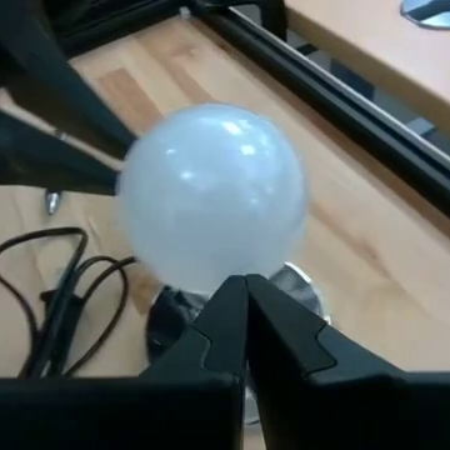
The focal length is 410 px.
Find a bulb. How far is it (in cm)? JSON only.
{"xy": [211, 195], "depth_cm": 11.1}
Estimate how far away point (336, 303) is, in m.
0.23
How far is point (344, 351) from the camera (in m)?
0.07
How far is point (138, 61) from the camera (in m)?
0.41
